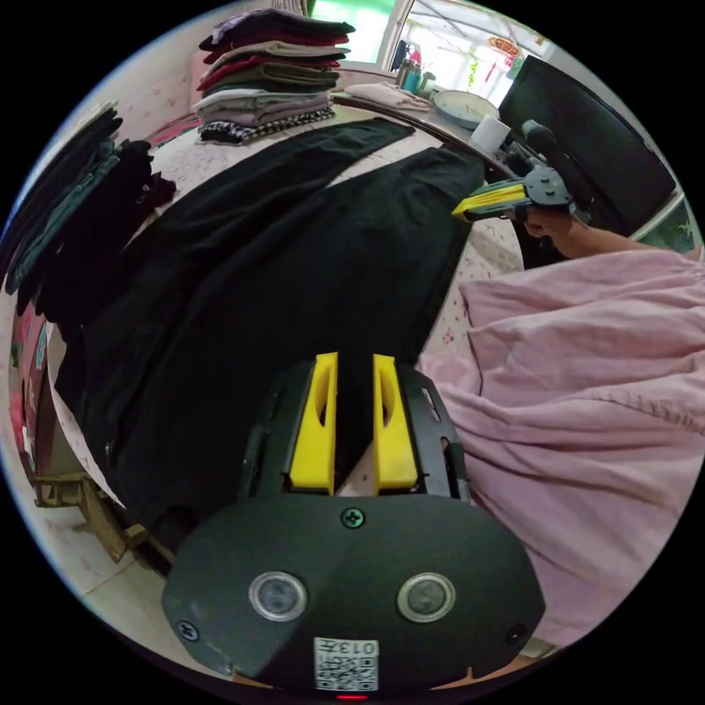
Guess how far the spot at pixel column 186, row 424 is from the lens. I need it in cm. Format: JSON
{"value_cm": 18.6}
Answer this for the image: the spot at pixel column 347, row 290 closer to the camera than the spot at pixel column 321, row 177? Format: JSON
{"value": true}
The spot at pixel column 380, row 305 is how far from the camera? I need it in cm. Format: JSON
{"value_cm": 27.4}
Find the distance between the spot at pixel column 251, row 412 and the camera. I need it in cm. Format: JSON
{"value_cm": 21.1}
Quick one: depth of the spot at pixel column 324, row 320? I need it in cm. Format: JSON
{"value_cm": 25.4}
